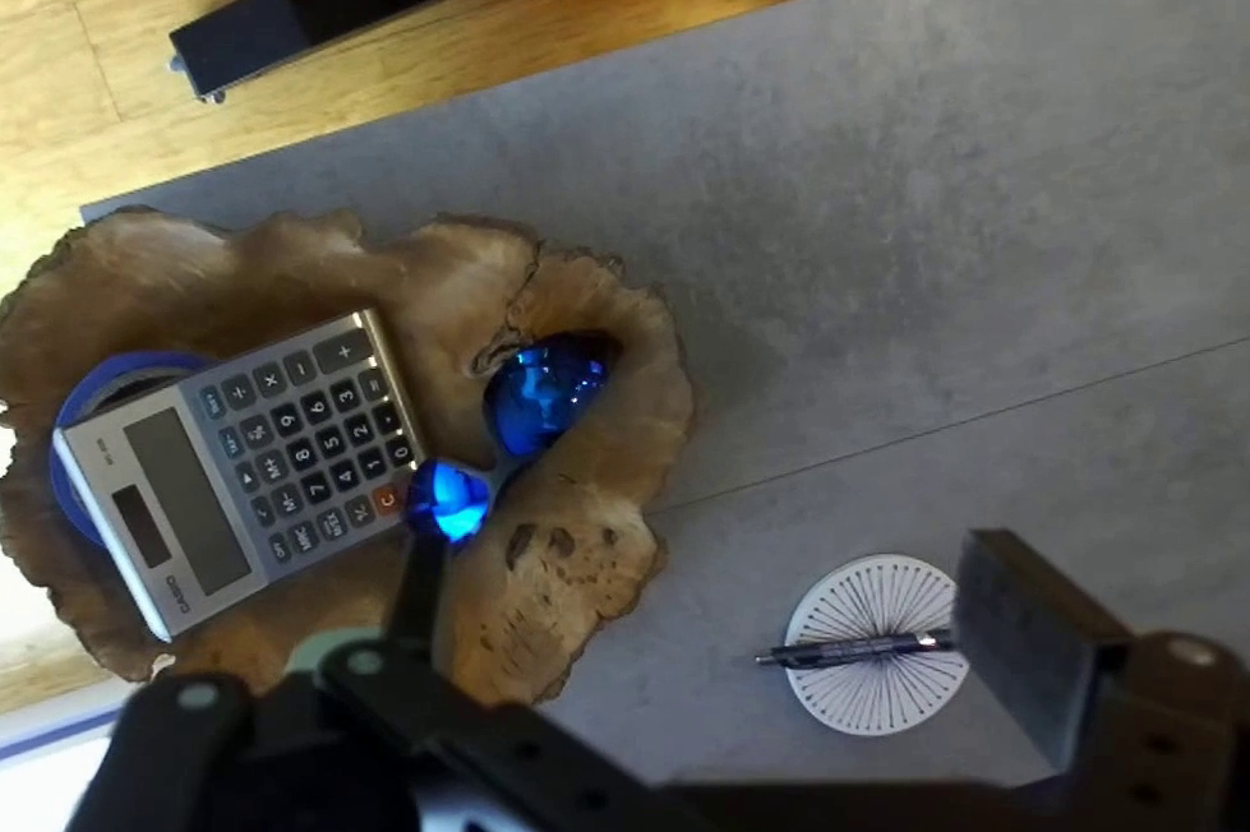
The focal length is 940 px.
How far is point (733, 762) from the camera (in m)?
0.52
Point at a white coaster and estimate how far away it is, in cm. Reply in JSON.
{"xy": [872, 708], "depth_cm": 51.2}
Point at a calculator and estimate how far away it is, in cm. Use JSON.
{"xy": [304, 472], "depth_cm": 42.9}
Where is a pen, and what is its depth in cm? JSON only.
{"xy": [826, 653], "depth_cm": 50.2}
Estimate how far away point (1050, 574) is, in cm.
13.6
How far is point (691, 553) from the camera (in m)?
0.50
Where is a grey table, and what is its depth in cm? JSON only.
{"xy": [930, 217], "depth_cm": 46.5}
